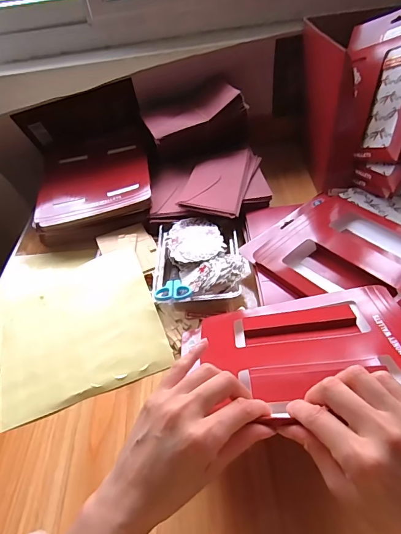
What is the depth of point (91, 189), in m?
0.674
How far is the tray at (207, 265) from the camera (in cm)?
57.7
